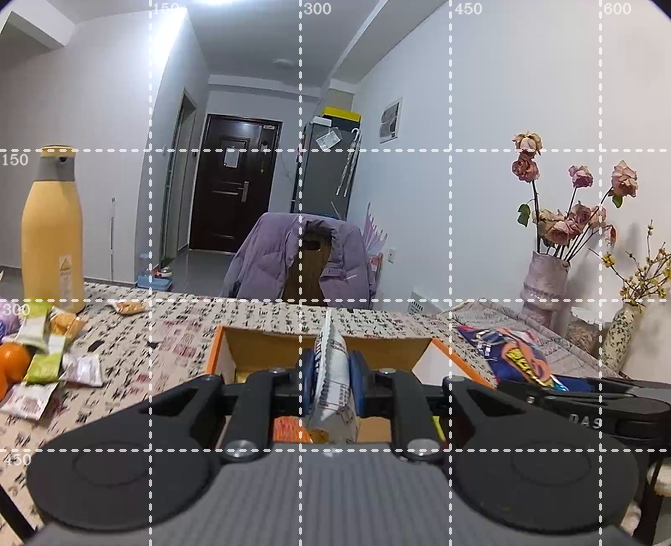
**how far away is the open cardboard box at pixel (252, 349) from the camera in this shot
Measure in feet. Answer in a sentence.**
Its depth is about 1.4 feet.

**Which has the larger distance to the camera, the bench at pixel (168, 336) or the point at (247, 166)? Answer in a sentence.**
It would be the point at (247, 166).

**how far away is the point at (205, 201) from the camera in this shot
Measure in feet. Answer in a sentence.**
The depth is 14.3 feet.

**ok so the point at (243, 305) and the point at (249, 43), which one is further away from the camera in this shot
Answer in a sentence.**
The point at (249, 43) is farther.

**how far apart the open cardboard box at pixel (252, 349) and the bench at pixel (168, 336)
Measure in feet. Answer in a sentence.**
It comes to 0.6 feet.

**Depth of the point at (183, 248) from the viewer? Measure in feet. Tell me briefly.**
Close to 14.2 feet.

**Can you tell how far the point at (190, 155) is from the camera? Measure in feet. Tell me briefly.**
About 12.4 feet from the camera.

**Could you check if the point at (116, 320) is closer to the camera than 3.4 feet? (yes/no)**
yes

